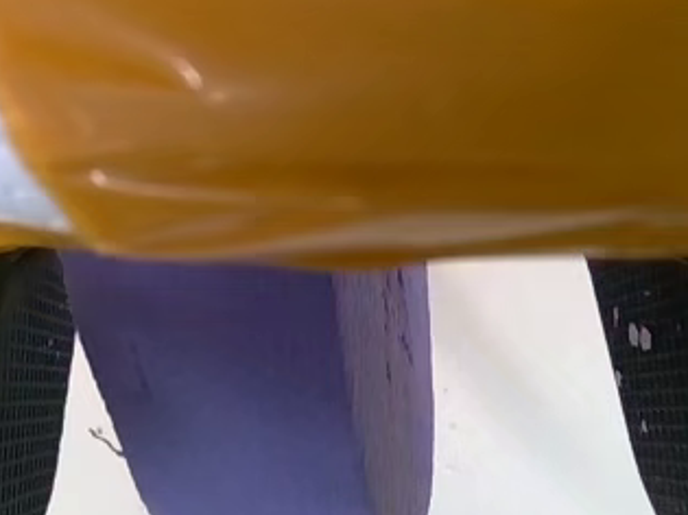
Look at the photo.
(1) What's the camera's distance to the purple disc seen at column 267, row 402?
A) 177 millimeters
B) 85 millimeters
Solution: B)
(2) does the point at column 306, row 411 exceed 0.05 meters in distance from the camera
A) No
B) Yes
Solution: B)
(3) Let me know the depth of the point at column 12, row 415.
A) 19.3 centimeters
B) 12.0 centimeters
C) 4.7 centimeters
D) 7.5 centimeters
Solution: D)
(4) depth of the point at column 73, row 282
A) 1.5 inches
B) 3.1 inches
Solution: B)
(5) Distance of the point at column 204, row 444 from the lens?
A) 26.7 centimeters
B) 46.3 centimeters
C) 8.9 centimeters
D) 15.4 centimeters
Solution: C)
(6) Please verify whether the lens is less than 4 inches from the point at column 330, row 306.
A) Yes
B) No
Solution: A)
